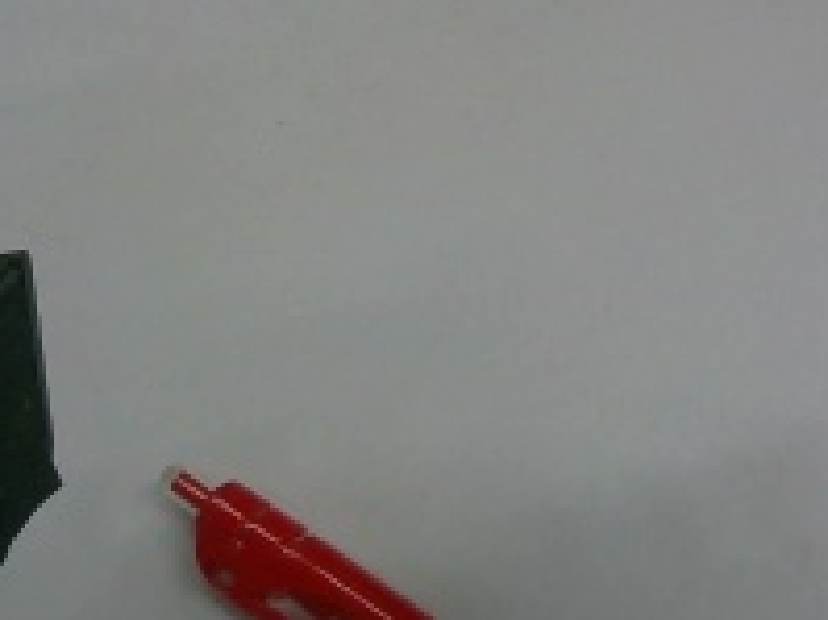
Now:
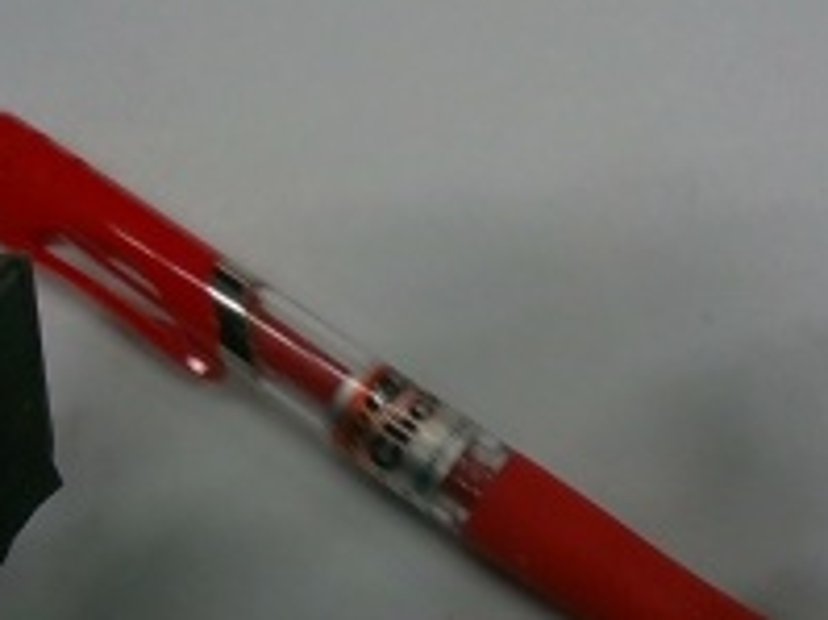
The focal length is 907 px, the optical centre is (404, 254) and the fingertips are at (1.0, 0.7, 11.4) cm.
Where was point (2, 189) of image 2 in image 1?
[236, 553]
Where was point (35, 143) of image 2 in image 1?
[263, 511]
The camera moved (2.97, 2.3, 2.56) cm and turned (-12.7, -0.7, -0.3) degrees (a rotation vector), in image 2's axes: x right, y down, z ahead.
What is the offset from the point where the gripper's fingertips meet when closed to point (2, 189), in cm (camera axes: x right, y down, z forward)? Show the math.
Match in image 1: (236, 553)
Lens distortion: small
Without the rotation = (236, 553) rotated by (12.7, 0.7, 0.3) degrees = (254, 341)
Parallax in x = 254 - 2 = 252 px
Pixels from centre = 254 - 404 = -150 px
Depth = (focal length · move right - pixels from centre · move ahead) / parallax = (907 · 2.97 - (-150) · 2.56) / 252 = (2693.79 - (-384)) / 252 = 3077.79 / 252 = 12.2 cm
Right of the camera = (x - centre x) · depth / focal length = (2 - 404) · 12.2 / 907 = -5.4 cm
Down from the camera = (y - centre y) · depth / focal length = (189 - 254) · 12.2 / 907 = -0.9 cm
Offset = (right, down, depth) - fingertips = (-5.4, -0.9, 12.2) - (1.0, 0.7, 11.4) = (-6.4, -1.6, 0.8) cm
Between the fingers? no
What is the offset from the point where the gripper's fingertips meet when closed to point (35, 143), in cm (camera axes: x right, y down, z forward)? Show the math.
Match in image 1: (263, 511)
Lens distortion: small
Without the rotation = (263, 511) rotated by (12.7, 0.7, 0.3) degrees = (279, 303)
Parallax in x = 279 - 35 = 244 px
Pixels from centre = 279 - 404 = -125 px
Depth = (focal length · move right - pixels from centre · move ahead) / parallax = (907 · 2.97 - (-125) · 2.56) / 244 = (2693.79 - (-320)) / 244 = 3013.79 / 244 = 12.4 cm
Right of the camera = (x - centre x) · depth / focal length = (35 - 404) · 12.4 / 907 = -5.0 cm
Down from the camera = (y - centre y) · depth / focal length = (143 - 254) · 12.4 / 907 = -1.5 cm
Offset = (right, down, depth) - fingertips = (-5.0, -1.5, 12.4) - (1.0, 0.7, 11.4) = (-6.0, -2.2, 1.0) cm
Between the fingers? no
